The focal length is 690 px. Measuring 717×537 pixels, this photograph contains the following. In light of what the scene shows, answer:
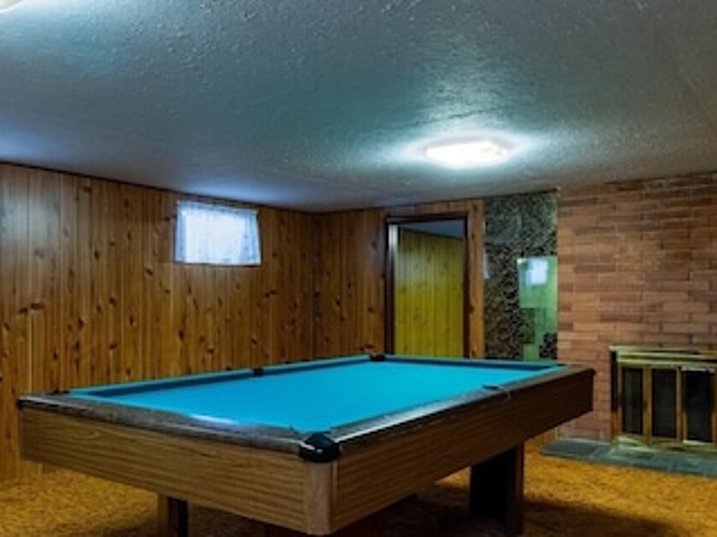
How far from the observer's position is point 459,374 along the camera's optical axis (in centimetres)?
372

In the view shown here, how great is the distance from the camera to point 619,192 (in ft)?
16.9

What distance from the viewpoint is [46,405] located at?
2.30 meters

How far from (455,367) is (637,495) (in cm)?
121

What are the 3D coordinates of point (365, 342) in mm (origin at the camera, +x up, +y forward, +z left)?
(-679, 6224, -37)

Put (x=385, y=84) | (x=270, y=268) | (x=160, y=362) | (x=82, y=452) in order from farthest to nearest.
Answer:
1. (x=270, y=268)
2. (x=160, y=362)
3. (x=385, y=84)
4. (x=82, y=452)

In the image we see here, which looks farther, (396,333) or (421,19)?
(396,333)

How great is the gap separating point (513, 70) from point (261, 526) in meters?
1.82

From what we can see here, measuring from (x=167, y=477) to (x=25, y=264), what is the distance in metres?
2.65

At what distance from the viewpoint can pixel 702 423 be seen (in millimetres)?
4832

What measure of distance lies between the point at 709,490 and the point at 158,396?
318 centimetres

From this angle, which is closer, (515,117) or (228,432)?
(228,432)

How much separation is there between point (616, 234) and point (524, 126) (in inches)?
81.9

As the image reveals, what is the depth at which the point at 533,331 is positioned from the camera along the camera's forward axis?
5.42m

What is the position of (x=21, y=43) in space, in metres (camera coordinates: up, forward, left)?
(0.72, 2.14, 1.08)

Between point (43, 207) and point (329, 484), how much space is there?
3.29 metres

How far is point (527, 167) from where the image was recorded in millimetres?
4420

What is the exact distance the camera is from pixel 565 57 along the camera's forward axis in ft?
8.03

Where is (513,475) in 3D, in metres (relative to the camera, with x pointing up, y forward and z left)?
(-0.98, 3.31, -0.72)

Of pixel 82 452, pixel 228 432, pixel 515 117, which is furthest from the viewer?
pixel 515 117

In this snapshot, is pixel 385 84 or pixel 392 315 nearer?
pixel 385 84

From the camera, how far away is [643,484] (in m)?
4.19

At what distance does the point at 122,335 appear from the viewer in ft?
15.2
